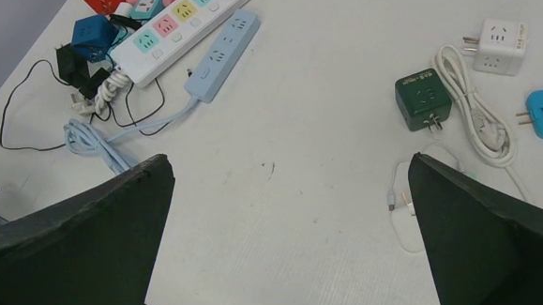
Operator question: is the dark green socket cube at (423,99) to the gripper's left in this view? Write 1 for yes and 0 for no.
0
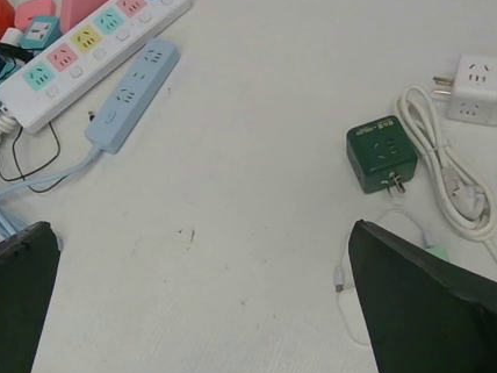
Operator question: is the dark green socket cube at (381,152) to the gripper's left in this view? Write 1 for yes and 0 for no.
0
